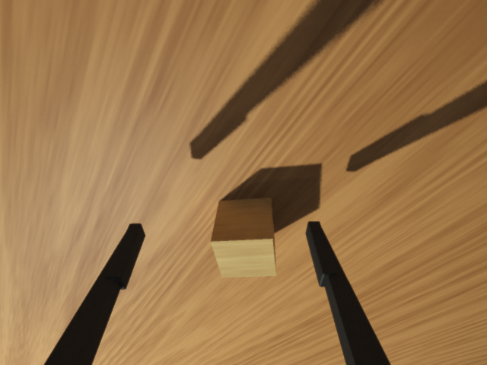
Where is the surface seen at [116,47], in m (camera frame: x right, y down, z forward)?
(-0.061, -0.065, 0.122)

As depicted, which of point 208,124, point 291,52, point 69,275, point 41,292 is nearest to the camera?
point 291,52

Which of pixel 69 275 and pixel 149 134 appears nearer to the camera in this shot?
pixel 149 134

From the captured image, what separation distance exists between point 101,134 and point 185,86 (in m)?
0.061

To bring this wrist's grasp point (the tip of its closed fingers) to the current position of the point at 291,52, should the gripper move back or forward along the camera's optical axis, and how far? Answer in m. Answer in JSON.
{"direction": "back", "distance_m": 0.025}

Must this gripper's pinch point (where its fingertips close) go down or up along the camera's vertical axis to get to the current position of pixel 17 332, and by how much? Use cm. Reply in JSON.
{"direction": "down", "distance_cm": 17.1}

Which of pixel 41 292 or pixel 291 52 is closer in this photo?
pixel 291 52

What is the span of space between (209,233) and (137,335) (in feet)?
0.726

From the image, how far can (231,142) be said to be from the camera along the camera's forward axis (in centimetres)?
15.0

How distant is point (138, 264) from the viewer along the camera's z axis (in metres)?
0.228

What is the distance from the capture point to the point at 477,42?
112 mm

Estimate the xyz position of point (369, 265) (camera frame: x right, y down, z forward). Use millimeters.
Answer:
(104, 69, 210)

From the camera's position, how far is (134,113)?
14.2cm

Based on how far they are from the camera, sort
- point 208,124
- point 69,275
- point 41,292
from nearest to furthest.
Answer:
point 208,124 → point 69,275 → point 41,292

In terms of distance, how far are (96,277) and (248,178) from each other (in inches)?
7.49

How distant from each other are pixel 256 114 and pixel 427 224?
0.144 metres

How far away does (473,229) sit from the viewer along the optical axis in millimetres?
179

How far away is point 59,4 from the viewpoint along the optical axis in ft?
0.371

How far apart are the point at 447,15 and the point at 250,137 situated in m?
0.101

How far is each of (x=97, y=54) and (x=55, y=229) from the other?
152 mm

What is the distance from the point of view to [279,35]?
0.378 feet

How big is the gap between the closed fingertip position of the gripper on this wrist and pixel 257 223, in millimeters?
22

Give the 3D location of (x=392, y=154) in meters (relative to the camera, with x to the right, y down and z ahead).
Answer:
(0.087, -0.016, 0.148)

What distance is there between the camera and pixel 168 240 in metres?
0.206

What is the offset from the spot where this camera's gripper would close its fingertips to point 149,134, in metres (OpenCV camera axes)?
(-0.045, -0.054, 0.005)

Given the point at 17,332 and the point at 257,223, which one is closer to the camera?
the point at 257,223

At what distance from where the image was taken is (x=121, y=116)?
5.66 inches
